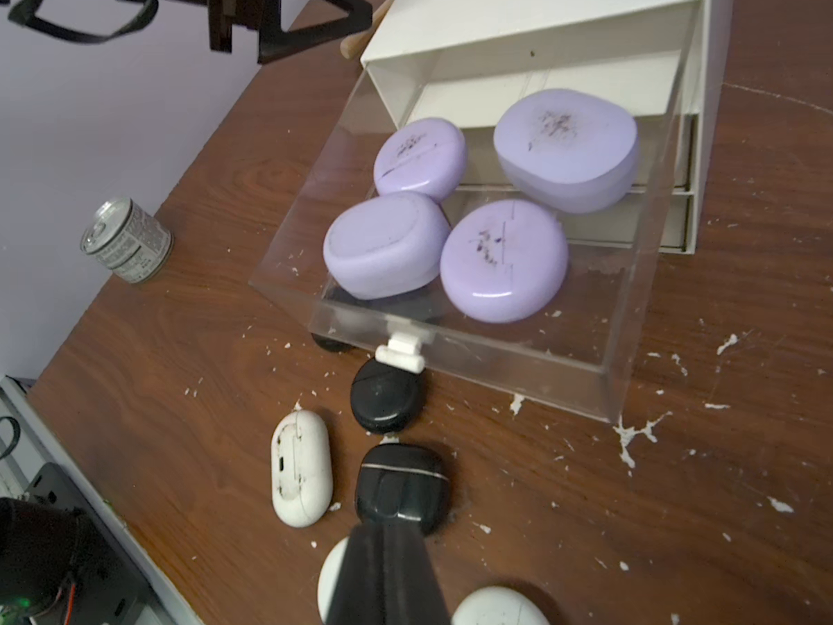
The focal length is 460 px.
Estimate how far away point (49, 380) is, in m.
0.559
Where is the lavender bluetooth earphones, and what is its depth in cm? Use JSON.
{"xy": [386, 243], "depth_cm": 21.0}
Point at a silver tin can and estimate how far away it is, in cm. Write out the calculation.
Position in the image: (125, 241)
Edge pixels: (94, 217), (162, 265)
Span in pixels = √((162 - 94)² + (265 - 217)²) = 83 px
Actual span ≈ 10.2 cm
Distance from the camera = focal length · actual span / span in pixels = 460 · 10.2 / 83 = 56.5 cm
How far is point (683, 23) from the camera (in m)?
0.181
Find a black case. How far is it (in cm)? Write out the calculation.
Position in the image: (400, 491)
Edge pixels: (358, 474), (450, 495)
Span in pixels = √((450 - 358)² + (495 - 474)²) = 94 px
Actual span ≈ 5.4 cm
Distance from the camera = focal length · actual span / span in pixels = 460 · 5.4 / 94 = 26.4 cm
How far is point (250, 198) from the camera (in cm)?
55.2
